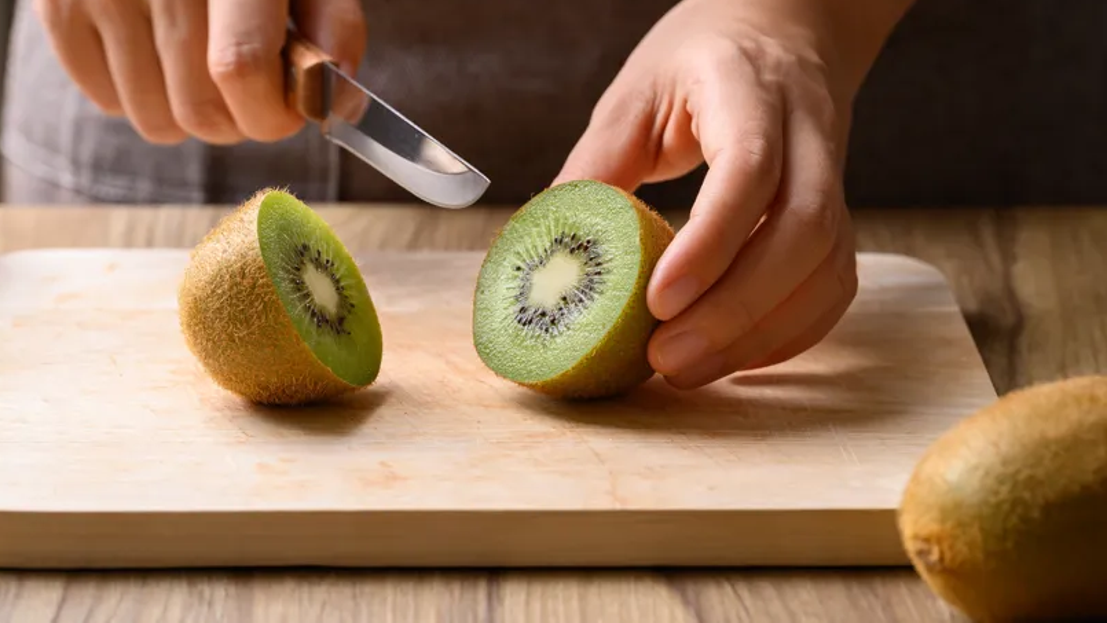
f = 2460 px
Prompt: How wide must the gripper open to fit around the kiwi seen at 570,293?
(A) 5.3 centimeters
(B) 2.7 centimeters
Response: (A)

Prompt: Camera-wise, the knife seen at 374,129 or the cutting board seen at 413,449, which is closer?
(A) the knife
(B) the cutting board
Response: (B)

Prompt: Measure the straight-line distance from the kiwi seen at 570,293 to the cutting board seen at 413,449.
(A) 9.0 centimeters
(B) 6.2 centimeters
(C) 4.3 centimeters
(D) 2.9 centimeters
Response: (B)

